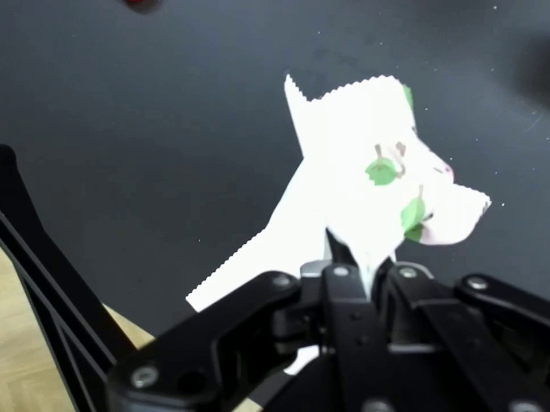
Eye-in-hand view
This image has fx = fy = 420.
[INFO] cloth visible: true
